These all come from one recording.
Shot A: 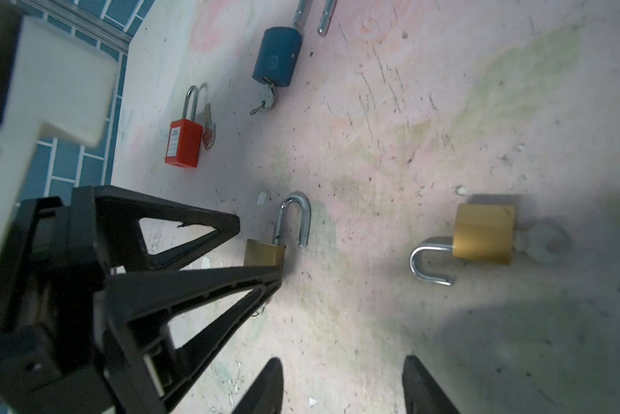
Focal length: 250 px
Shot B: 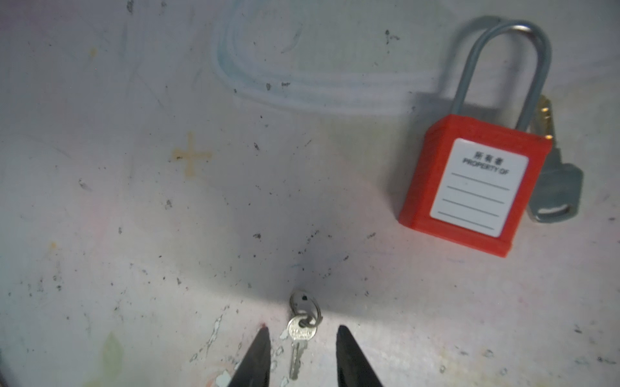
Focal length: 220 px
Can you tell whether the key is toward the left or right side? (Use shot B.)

right

